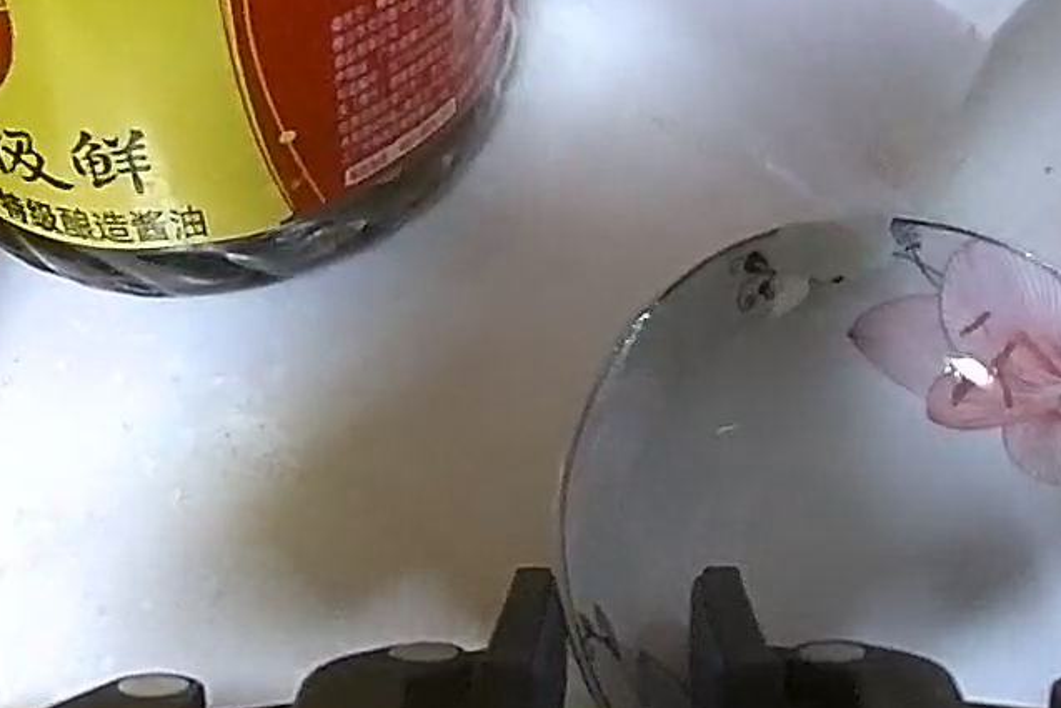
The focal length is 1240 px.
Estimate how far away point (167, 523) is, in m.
0.181
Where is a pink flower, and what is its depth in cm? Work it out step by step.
Location: (1003, 347)
Endpoints: (948, 427), (1053, 273)
Size in pixels = √((1053 - 948)² + (427 - 273)²) = 186 px
Physical size ≈ 3.0 cm
Distance from the camera = focal length × physical size / size in pixels = 1240 × 3.0 / 186 = 20.0 cm
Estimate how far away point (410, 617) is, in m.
0.178
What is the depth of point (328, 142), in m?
0.177
